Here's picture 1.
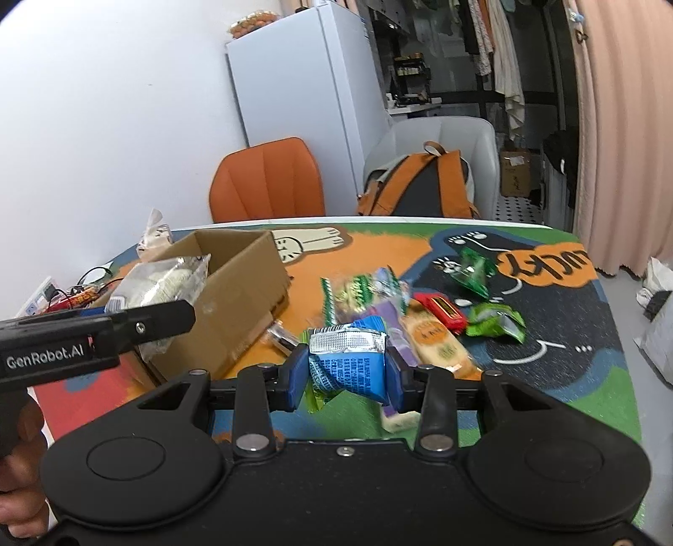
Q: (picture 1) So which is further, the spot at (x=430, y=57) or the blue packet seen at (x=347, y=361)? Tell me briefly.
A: Looks like the spot at (x=430, y=57).
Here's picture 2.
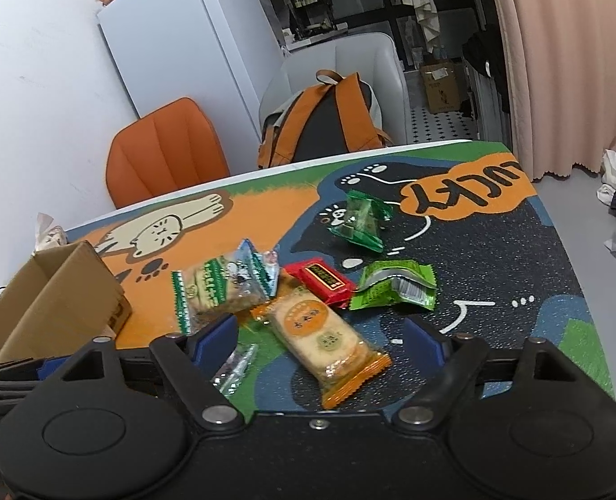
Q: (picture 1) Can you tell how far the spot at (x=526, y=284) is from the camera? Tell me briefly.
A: Roughly 33.7 cm from the viewpoint.
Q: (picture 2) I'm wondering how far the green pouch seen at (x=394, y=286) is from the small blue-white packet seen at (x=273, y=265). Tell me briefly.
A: About 10.7 cm.
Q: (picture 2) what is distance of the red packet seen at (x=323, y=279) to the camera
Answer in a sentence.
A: Its depth is about 25.7 cm.
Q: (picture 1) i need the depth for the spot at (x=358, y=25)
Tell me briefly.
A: 110.1 cm.
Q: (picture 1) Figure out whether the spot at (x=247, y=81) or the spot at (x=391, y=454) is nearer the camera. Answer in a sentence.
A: I'd say the spot at (x=391, y=454).
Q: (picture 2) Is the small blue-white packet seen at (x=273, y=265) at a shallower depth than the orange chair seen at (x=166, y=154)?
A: yes
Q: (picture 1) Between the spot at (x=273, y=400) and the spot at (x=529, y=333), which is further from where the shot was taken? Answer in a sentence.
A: The spot at (x=529, y=333) is deeper.
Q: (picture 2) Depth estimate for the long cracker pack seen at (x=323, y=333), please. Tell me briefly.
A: 20.7 cm, roughly.
